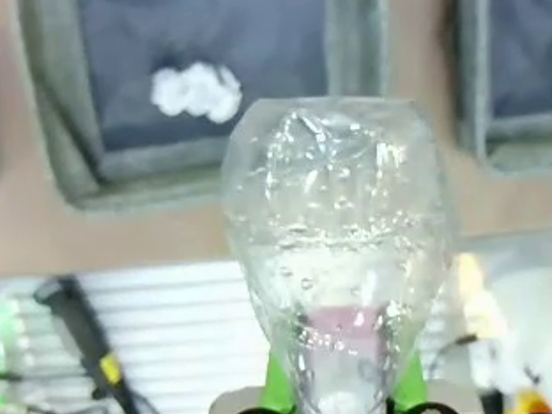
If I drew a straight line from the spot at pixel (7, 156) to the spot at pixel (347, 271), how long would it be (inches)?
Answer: 21.8 inches
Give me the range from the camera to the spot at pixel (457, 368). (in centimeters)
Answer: 89.7 centimeters
